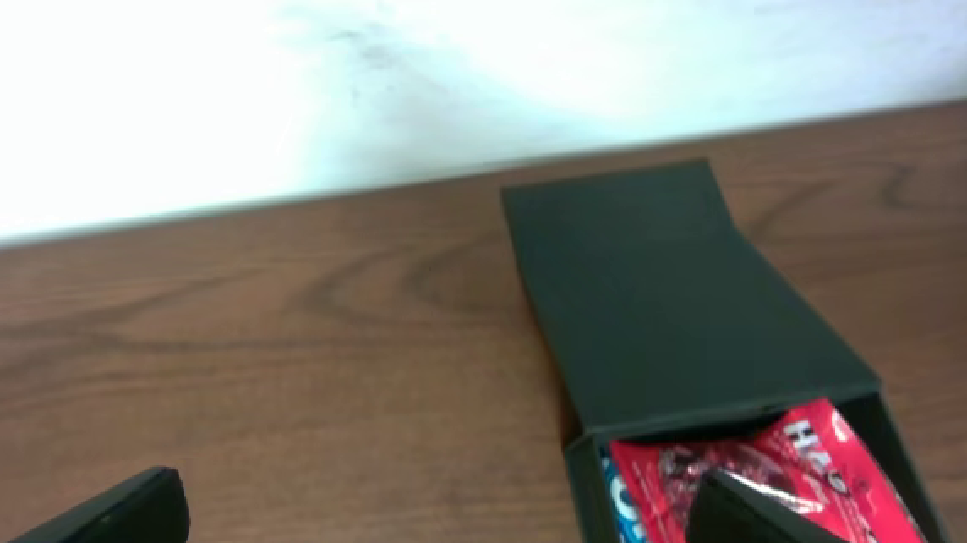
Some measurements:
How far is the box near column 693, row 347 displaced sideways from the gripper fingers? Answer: 18.7cm right
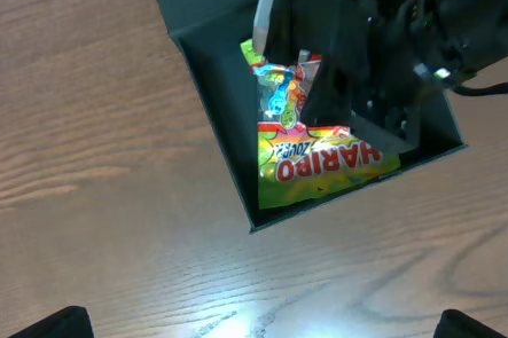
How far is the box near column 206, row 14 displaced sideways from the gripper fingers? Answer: 4.4cm left
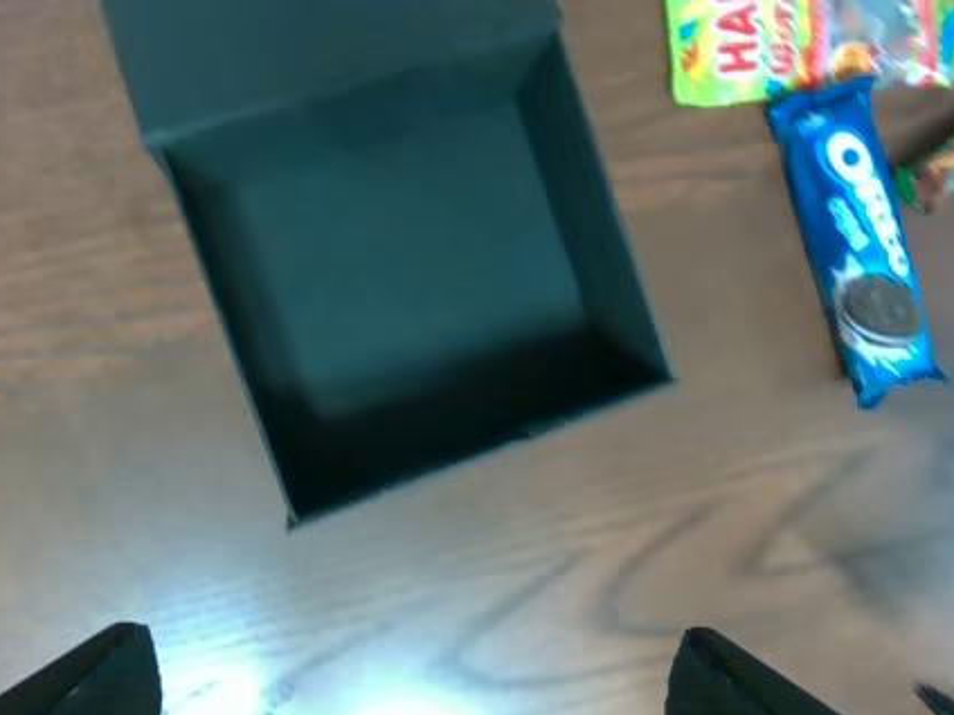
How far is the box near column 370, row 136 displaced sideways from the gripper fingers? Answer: 2.1cm left
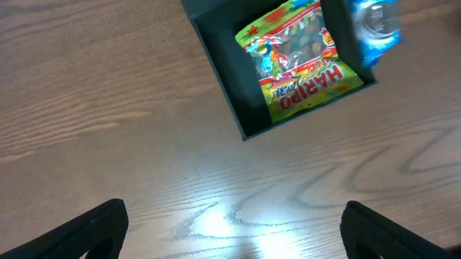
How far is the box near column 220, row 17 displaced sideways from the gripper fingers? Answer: 1.8cm left
